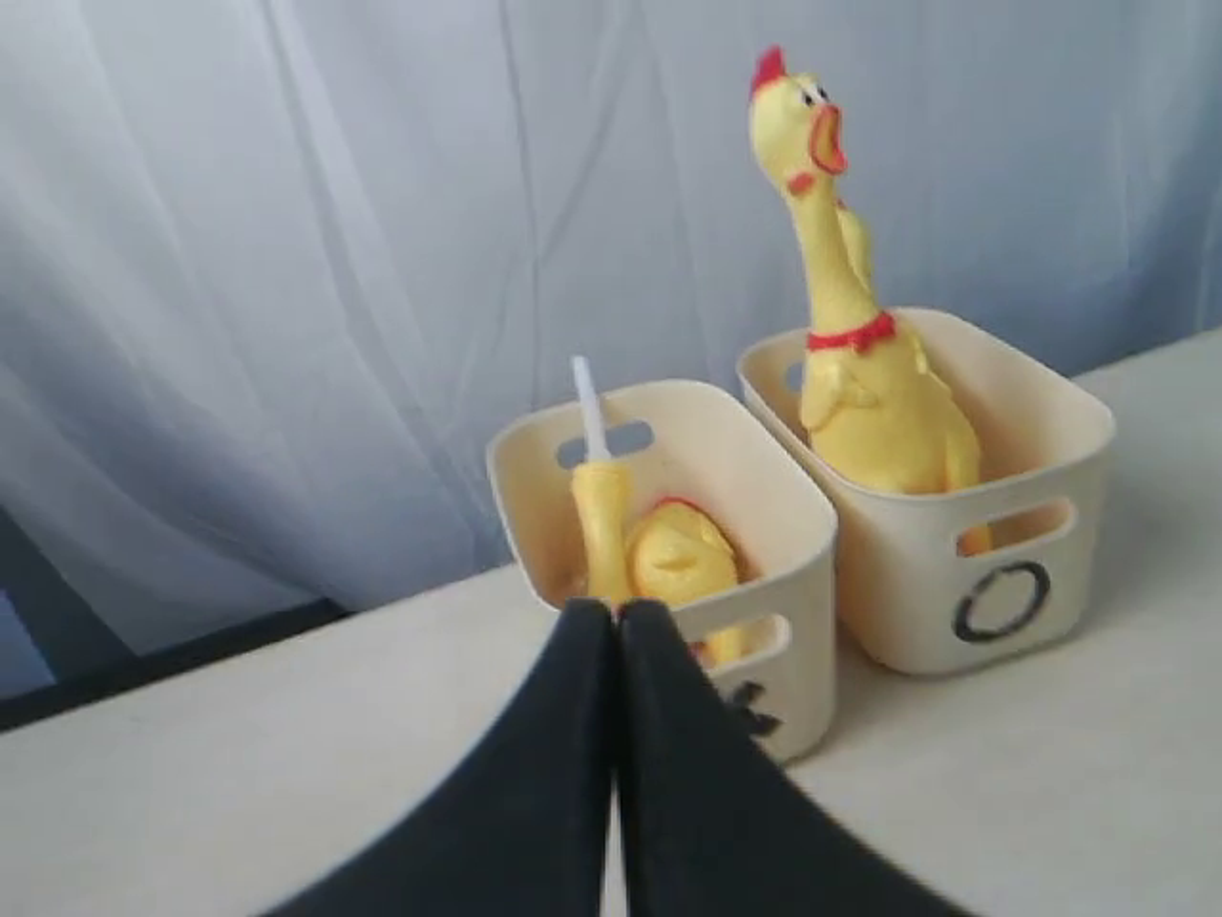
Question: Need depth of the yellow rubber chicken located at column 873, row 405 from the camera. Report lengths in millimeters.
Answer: 546 millimetres

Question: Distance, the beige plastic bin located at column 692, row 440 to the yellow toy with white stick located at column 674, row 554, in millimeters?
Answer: 113 millimetres

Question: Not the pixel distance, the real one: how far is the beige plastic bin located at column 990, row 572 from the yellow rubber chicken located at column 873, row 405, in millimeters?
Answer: 121 millimetres

